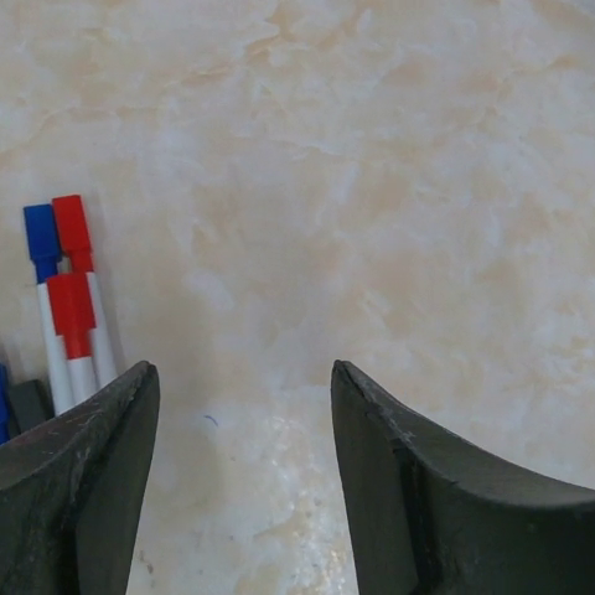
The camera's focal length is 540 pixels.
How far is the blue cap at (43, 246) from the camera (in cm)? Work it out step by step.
True span ≈ 3.0 cm
Opposite edges: (35, 204), (49, 275)
Span in pixels = √((49 - 35)² + (275 - 204)²) = 72 px
Depth = focal length × true span / span in pixels = 540 × 3.0 / 72 = 22.5 cm
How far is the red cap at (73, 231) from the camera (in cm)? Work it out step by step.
True span ≈ 3.2 cm
Opposite edges: (66, 196), (81, 271)
Span in pixels = √((81 - 66)² + (271 - 196)²) = 76 px
Depth = focal length × true span / span in pixels = 540 × 3.2 / 76 = 22.7 cm
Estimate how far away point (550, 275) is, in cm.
28.1
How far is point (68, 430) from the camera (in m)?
0.093
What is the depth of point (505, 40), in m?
0.306
